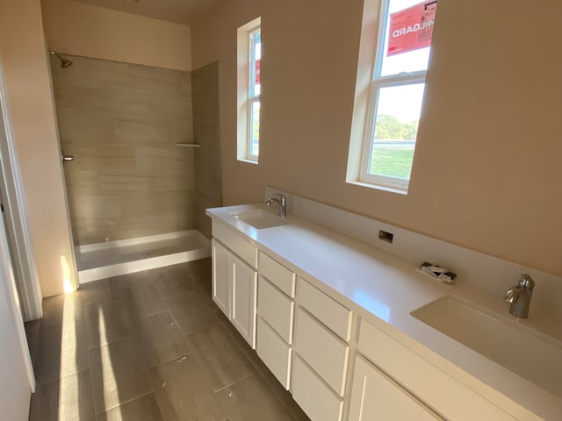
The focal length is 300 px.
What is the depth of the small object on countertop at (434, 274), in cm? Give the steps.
Edge pixels: (419, 265), (454, 279)
Real size ≈ 16.8 cm
Size in pixels = √((454 - 419)² + (279 - 265)²) = 38 px
Distance = focal length · real size / size in pixels = 300 · 16.8 / 38 = 132.6 cm
